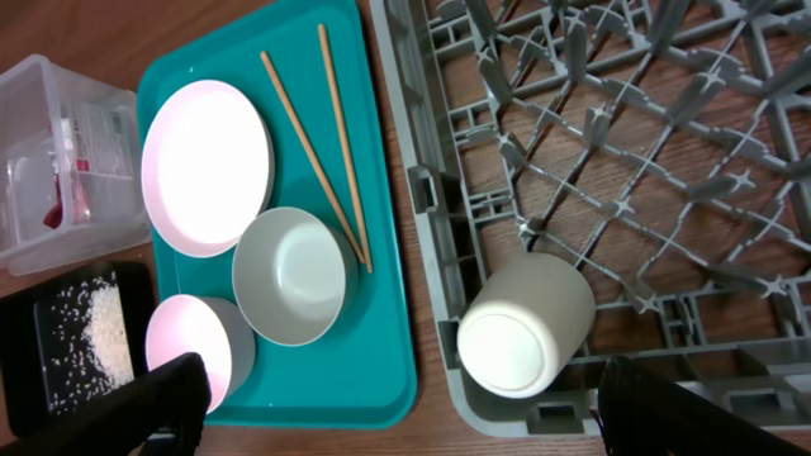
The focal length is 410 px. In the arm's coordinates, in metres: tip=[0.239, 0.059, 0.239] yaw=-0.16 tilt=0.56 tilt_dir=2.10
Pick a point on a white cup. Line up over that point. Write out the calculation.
White cup: at (526, 326)
Spot straight below the gripper: (500, 287)
Offset right in the image ≈ 0.015 m
Offset up in the image ≈ -0.018 m
Image right, in the arm's axes = (cos(yaw), sin(yaw)) = (cos(-0.16), sin(-0.16)) = (0.987, -0.159)
Image up, in the arm's axes = (-sin(yaw), cos(yaw)) = (0.159, 0.987)
Move = offset right × image right + offset up × image up = 0.015 × (0.987, -0.159) + (-0.018) × (0.159, 0.987) = (0.012, -0.020) m
Target = tip + move = (0.239, 0.059) + (0.012, -0.020) = (0.251, 0.039) m
Length of the move = √(0.012² + (-0.020)²) = 0.023 m
Lined up before moving (within 0.02 m)? 0.023 ≥ 0.02, so no
